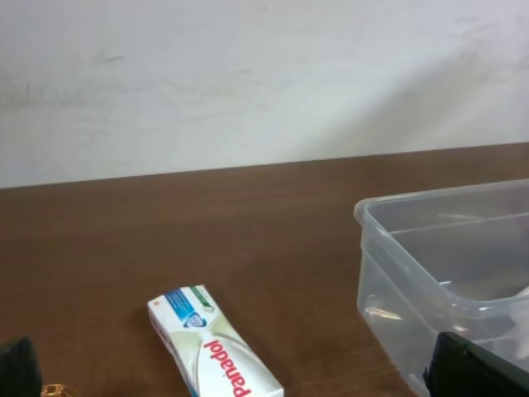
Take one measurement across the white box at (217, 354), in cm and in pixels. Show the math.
True size ≈ 4.8 cm
Opposite edges: (182, 373), (243, 341)
Apparent size = √((243 - 182)² + (373 - 341)²) = 69 px
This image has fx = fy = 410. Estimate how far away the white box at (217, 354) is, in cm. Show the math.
Depth = focal length × true size / apparent size = 410 × 4.8 / 69 = 28.5 cm
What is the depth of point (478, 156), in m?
0.670
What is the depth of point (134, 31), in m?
0.532
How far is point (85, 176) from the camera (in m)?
0.611
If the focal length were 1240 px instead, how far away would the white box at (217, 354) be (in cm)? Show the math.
Depth = focal length × true size / apparent size = 1240 × 4.8 / 69 = 86.3 cm
